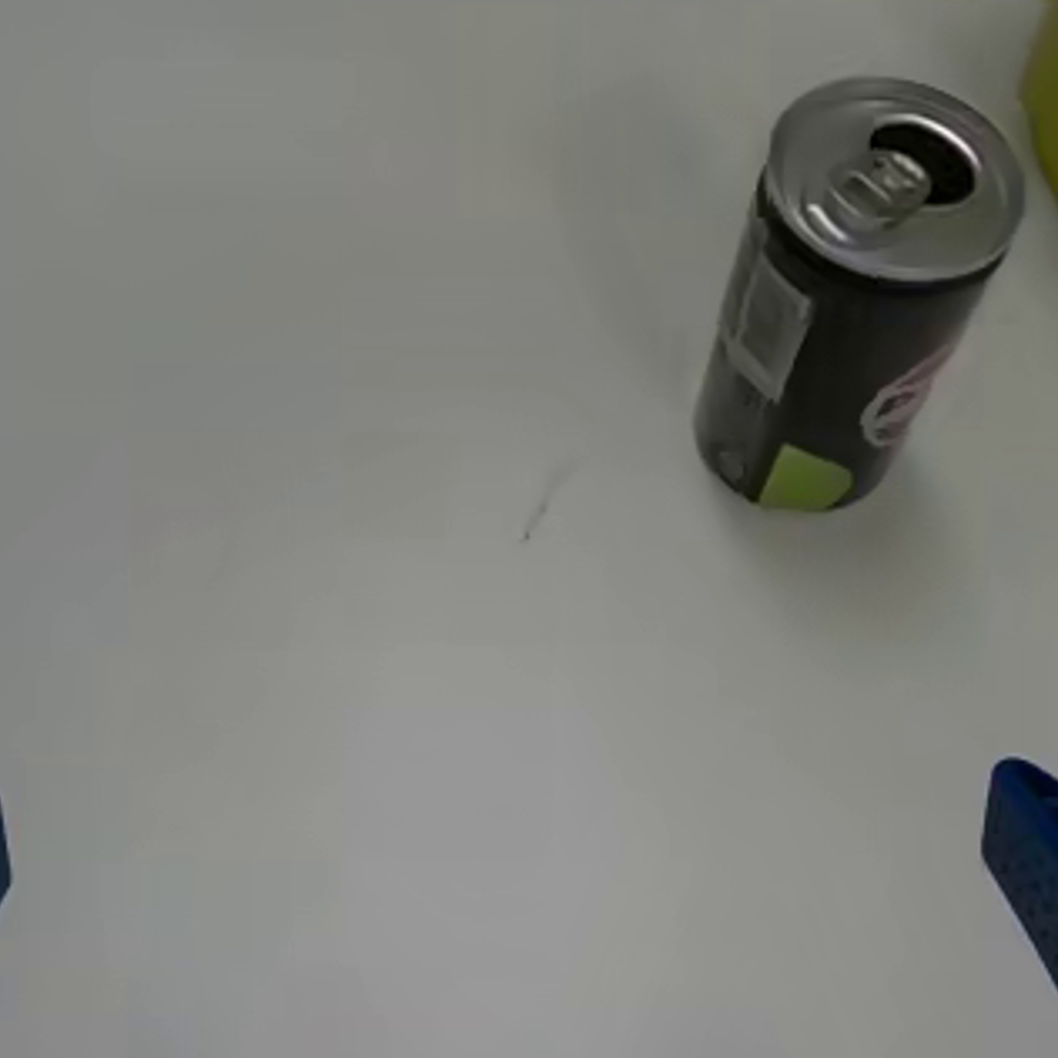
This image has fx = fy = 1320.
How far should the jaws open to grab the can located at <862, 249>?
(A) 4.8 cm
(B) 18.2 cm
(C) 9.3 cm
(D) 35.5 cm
A

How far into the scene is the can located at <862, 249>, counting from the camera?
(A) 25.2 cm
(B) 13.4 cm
A

